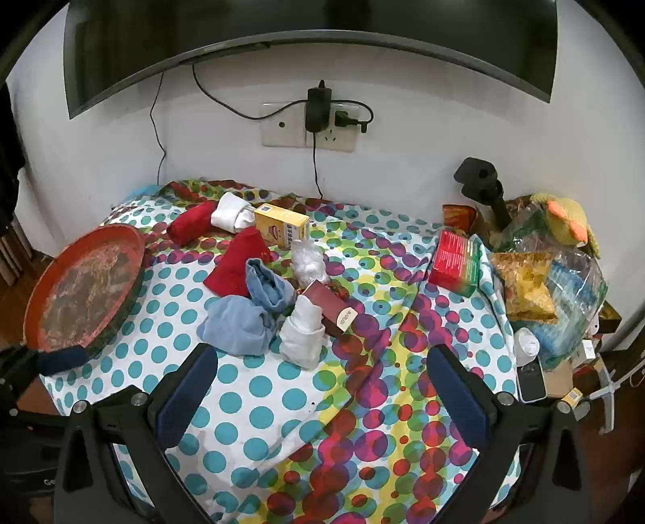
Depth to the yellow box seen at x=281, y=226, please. Somewhere near 35.6 centimetres.
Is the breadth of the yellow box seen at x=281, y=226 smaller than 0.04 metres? no
